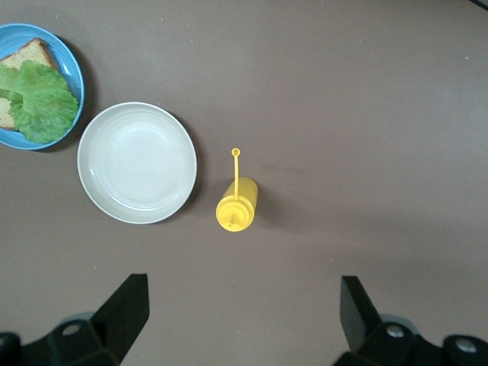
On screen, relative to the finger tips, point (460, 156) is higher.
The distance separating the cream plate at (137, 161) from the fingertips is 44 cm.
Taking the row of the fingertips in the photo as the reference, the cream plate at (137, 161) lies above it.
